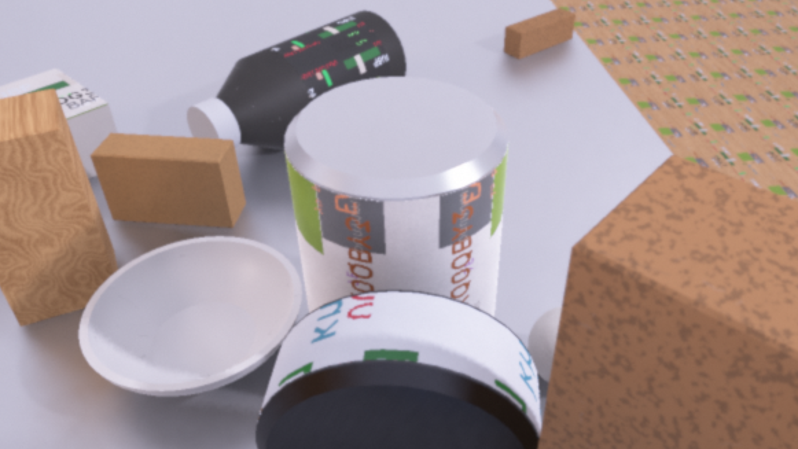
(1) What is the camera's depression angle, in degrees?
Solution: 39 degrees
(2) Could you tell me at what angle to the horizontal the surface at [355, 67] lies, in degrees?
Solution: 64 degrees
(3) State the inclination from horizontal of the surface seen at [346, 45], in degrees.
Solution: 35 degrees
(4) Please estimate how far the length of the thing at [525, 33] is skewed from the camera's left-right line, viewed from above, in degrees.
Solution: 38 degrees
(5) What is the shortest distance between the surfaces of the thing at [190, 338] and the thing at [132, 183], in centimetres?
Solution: 3.7 centimetres
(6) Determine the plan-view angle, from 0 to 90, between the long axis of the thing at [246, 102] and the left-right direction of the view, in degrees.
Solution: 48 degrees
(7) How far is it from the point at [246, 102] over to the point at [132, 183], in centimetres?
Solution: 7.4 centimetres
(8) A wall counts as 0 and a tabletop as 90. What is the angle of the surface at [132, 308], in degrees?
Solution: 46 degrees
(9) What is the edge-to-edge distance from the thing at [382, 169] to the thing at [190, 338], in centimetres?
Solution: 0.4 centimetres
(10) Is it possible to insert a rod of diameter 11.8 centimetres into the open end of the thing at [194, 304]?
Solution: no
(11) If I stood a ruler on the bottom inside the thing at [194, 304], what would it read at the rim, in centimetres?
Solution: 2.0 centimetres
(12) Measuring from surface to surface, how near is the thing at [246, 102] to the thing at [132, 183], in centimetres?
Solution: 1.7 centimetres
